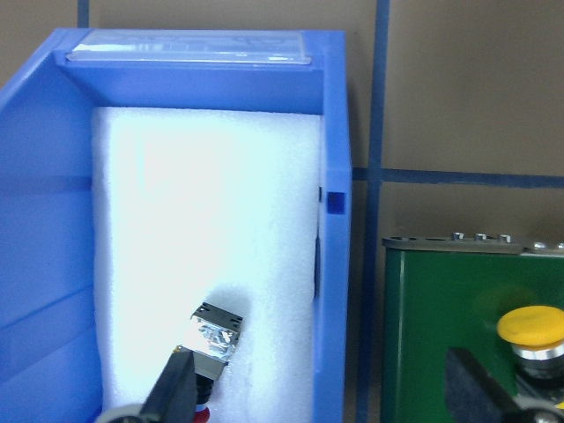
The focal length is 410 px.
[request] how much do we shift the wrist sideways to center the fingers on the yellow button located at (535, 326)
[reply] 13.6 centimeters to the right.
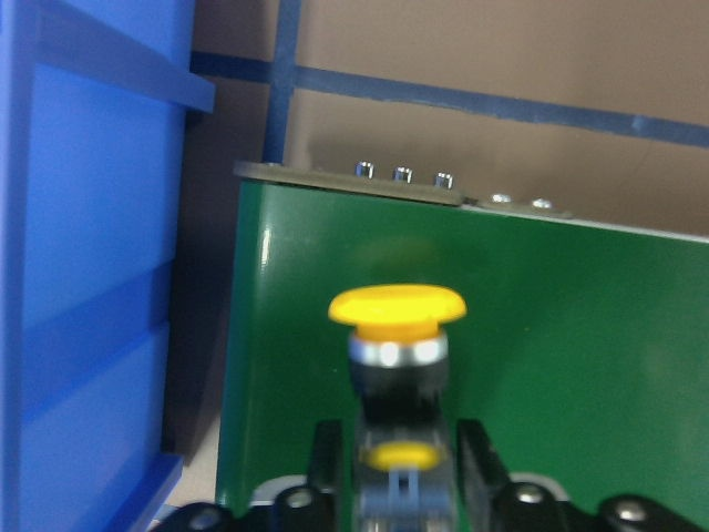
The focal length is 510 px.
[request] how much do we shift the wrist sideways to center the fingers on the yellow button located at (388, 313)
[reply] 0.3 centimeters to the left.
